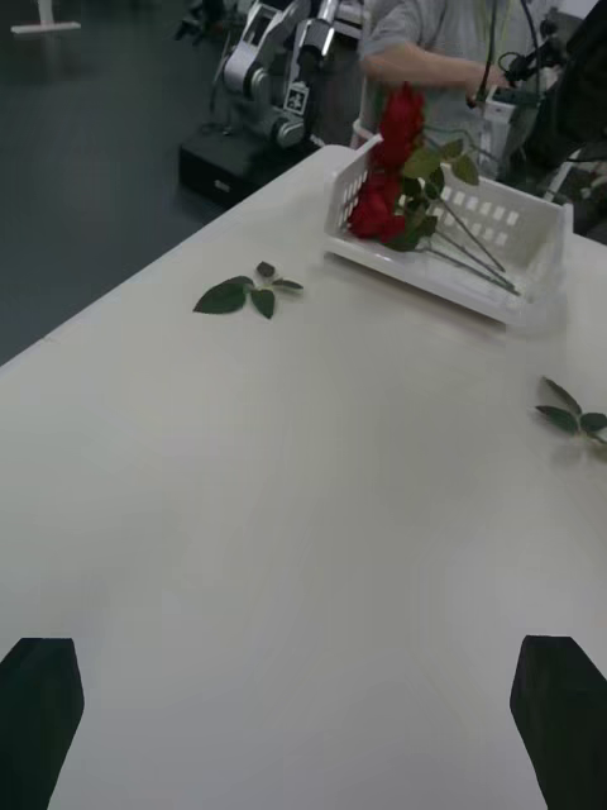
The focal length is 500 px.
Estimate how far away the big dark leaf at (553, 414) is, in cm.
64.3
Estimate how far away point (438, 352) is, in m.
0.679
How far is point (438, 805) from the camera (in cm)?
33.5
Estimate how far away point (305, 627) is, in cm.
39.9
